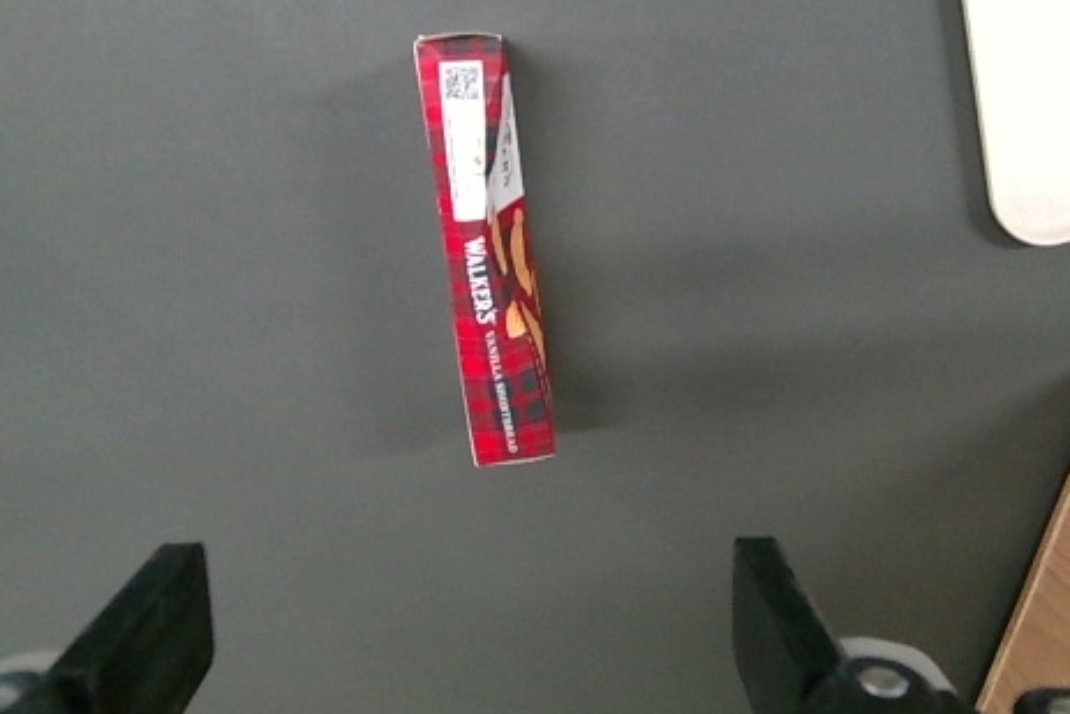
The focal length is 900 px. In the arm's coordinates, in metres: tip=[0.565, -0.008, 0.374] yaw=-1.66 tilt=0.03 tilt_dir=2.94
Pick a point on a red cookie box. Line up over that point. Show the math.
Red cookie box: at (493, 248)
Going straight down, the gripper lands at: (504, 256)
Error right in the image ≈ -0.005 m
Error up in the image ≈ 0.006 m
Image right, in the arm's axes = (cos(yaw), sin(yaw)) = (cos(-1.66), sin(-1.66)) = (-0.089, -0.996)
Image up, in the arm's axes = (-sin(yaw), cos(yaw)) = (0.996, -0.089)
Move = error right * image right + error up * image up = -0.005 * (-0.089, -0.996) + 0.006 * (0.996, -0.089) = (0.006, 0.004) m
New position = tip + move = (0.565, -0.008) + (0.006, 0.004) = (0.571, -0.004) m
Distance to move = sqrt(0.006^2 + 0.004^2) = 0.007 m
Lined up before moving (within 0.02 m)? 0.007 < 0.02, so yes
